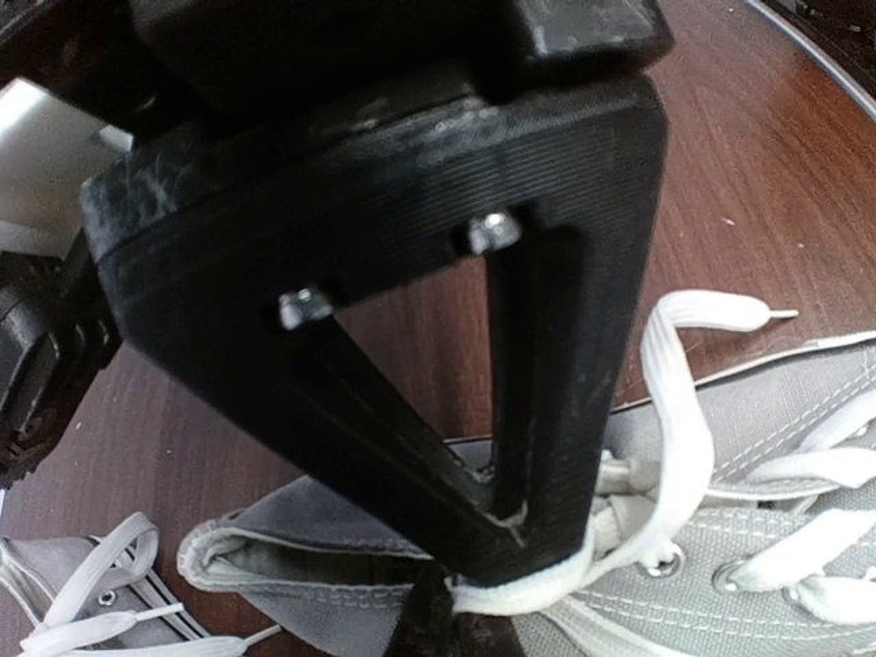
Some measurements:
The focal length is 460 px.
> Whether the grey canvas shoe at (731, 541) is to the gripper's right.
yes
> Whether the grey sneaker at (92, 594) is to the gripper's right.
no
